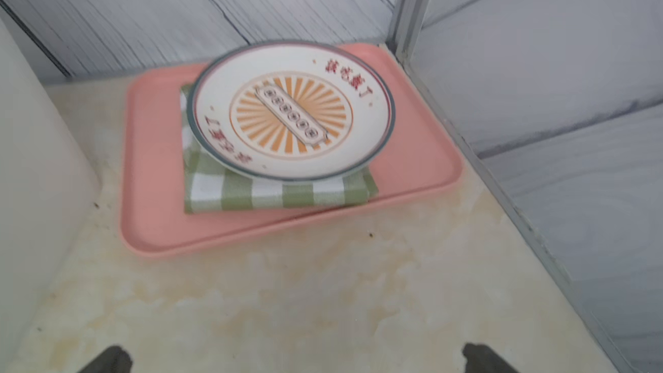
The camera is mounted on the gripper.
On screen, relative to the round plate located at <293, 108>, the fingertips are lower.
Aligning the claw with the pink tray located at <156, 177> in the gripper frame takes 127 millimeters to the left and 64 millimeters down.
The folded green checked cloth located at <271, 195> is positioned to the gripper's left.
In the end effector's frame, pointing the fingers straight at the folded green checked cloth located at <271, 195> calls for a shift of 24 millimeters to the left and 62 millimeters down.
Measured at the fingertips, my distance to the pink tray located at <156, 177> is 241 millimeters.
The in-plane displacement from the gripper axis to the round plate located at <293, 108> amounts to 8 millimeters to the left and 25 millimeters down.
